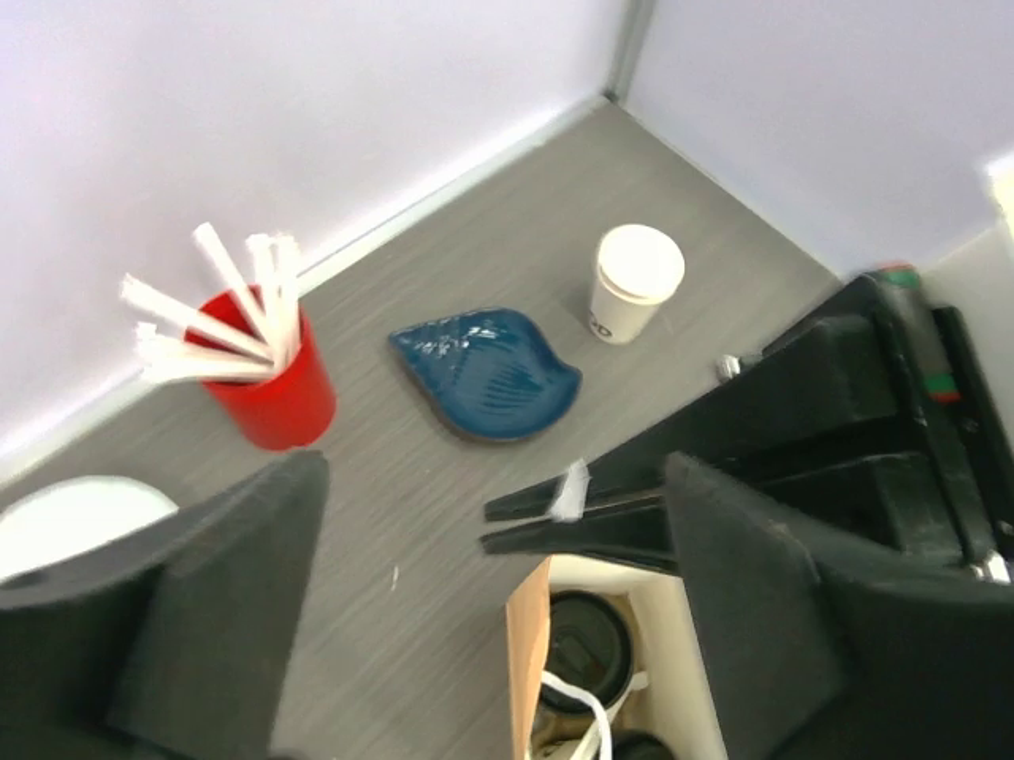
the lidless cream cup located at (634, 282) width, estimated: 8.6 centimetres.
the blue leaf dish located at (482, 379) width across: 15.4 centimetres.
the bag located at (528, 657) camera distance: 36.1 centimetres.
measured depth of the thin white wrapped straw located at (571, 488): 17.7 centimetres.
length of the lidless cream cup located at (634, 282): 13.6 centimetres.
